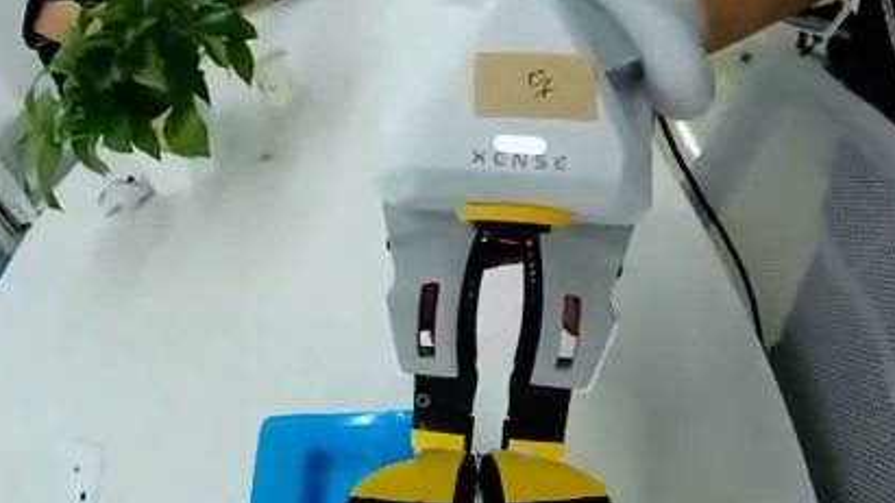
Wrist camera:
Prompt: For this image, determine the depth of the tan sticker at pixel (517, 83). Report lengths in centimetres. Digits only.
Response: 9.2

